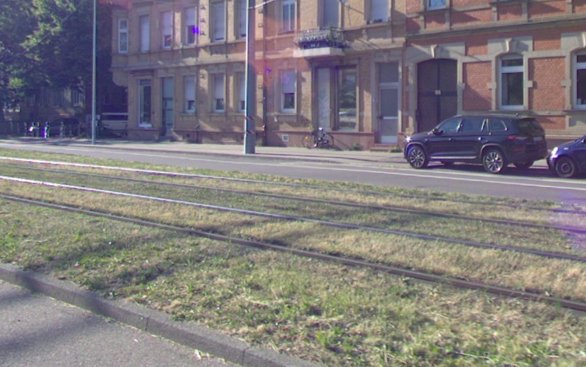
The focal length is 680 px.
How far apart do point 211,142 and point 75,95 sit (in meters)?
26.0

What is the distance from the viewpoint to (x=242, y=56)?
3362 cm

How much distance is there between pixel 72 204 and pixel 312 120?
20.2 m

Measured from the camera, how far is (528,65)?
2284 cm

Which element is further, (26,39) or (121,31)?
(26,39)

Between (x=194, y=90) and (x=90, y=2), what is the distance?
40.7 ft

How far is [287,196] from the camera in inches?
467

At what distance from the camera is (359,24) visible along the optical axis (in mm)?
28202

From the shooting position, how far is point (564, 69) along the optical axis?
72.0ft

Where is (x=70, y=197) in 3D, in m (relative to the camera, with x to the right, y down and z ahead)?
(-3.77, 0.20, 12.01)

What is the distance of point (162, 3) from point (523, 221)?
109ft

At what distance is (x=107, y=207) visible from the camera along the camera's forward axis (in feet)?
34.2

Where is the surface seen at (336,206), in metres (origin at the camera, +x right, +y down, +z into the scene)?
(0.66, 0.32, 10.33)

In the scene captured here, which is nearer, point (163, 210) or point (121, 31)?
point (163, 210)

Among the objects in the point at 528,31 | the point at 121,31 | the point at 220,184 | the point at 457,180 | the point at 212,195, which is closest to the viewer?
the point at 212,195

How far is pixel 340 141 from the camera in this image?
29.4 metres

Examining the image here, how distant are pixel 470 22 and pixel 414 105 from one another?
395 centimetres

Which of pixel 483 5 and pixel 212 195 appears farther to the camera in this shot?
pixel 483 5

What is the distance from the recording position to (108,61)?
45404mm

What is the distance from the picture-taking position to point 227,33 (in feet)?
113

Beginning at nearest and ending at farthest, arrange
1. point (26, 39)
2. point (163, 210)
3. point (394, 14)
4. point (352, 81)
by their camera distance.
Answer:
point (163, 210), point (394, 14), point (352, 81), point (26, 39)

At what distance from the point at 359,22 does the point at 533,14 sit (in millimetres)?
7905

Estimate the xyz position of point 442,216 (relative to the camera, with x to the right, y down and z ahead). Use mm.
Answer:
(2049, 435, 9302)
